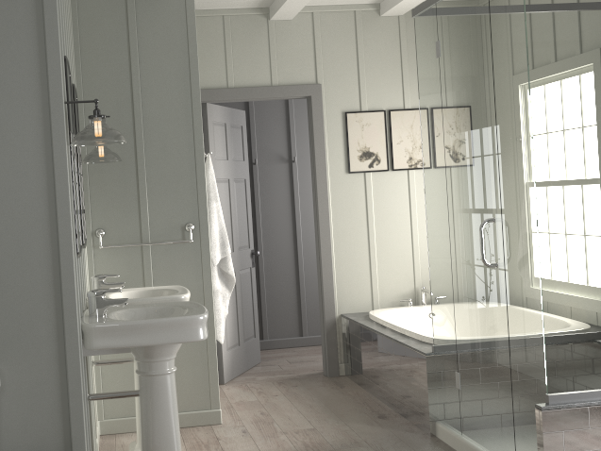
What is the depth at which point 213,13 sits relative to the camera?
608 centimetres

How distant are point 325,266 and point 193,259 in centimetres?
148

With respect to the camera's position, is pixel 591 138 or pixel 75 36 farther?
pixel 75 36

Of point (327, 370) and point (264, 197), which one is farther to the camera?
point (264, 197)

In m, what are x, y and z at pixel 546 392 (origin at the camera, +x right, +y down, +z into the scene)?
(1.00, 0.69, 3.57)

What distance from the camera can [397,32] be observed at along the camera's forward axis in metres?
6.41

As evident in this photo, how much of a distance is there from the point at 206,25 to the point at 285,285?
2.58 metres

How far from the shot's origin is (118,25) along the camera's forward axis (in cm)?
494

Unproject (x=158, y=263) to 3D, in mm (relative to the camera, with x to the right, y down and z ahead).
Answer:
(-867, 234, 5025)

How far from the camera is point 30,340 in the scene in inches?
125

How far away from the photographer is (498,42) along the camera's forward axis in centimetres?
375

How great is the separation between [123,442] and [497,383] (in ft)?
7.07

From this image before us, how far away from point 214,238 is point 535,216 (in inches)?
86.0

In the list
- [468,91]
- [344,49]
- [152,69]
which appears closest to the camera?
[468,91]

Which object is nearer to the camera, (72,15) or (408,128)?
(72,15)

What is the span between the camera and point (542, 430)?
3.52 metres

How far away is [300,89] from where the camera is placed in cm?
623

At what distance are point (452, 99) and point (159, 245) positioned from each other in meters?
1.93

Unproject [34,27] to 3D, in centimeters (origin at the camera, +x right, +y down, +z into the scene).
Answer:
(-103, -77, 315)

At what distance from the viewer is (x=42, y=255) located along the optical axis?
3.18 metres

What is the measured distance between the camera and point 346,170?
6344 mm

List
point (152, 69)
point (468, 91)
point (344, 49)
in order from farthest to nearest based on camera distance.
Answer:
point (344, 49)
point (152, 69)
point (468, 91)

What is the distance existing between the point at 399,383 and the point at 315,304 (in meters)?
2.54
